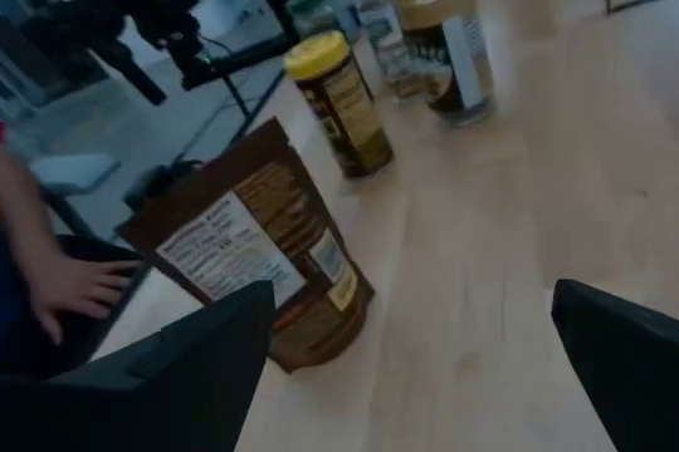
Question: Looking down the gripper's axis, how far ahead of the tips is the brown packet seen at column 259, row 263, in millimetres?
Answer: 75 millimetres

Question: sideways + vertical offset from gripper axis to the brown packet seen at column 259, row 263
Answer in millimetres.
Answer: left: 64 millimetres, down: 26 millimetres

